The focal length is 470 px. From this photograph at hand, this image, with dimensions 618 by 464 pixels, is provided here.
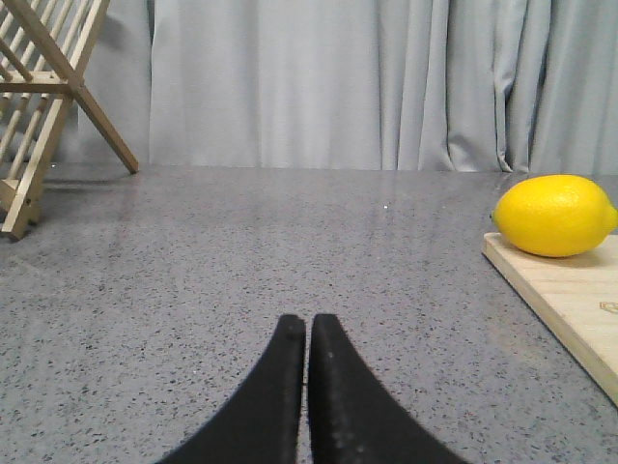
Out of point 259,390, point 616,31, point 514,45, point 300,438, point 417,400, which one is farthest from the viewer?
point 616,31

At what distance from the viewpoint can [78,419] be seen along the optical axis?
0.238 meters

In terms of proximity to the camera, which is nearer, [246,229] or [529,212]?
[529,212]

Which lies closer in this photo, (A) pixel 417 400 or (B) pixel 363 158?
(A) pixel 417 400

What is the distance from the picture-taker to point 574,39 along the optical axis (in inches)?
27.58

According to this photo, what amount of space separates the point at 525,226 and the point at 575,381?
0.450 feet

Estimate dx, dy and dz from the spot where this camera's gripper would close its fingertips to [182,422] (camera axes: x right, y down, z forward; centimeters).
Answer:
(-6.2, 7.1, 12.1)

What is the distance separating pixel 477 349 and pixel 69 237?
387 mm

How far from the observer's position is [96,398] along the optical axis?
0.253m

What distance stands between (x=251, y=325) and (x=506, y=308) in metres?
0.184

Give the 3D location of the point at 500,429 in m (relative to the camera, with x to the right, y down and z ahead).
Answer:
(0.093, 0.106, 0.235)

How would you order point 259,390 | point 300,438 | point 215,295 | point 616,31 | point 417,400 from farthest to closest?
point 616,31 → point 215,295 → point 417,400 → point 300,438 → point 259,390

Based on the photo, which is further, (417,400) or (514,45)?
(514,45)

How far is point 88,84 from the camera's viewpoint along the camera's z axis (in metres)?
0.732

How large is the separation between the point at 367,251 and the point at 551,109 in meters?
0.466

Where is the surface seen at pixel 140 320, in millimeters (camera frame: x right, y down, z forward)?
(-115, 73, 325)

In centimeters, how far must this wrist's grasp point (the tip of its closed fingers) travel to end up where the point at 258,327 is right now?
21.1

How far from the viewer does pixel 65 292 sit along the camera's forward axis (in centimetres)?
36.3

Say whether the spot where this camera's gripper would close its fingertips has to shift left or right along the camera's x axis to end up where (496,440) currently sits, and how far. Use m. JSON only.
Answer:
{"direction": "right", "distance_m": 0.089}

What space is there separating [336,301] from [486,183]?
0.432 meters

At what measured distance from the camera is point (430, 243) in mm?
469

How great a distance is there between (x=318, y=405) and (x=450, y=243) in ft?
1.321

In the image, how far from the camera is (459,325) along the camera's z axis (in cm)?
32.5

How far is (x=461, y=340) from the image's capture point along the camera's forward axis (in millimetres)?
308

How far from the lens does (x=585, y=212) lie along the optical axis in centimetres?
35.5

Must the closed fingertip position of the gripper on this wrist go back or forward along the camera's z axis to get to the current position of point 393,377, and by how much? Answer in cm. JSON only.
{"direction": "forward", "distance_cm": 15.5}

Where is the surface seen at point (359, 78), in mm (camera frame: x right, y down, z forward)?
(77, -204, 729)
